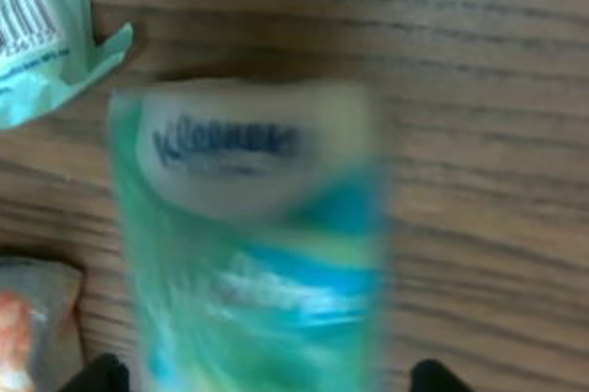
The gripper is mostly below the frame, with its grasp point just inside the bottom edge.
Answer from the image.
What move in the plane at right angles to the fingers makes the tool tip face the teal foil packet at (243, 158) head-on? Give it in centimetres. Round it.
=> 1 left / 3 up
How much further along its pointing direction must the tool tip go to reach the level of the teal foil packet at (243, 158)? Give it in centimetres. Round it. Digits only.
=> 2
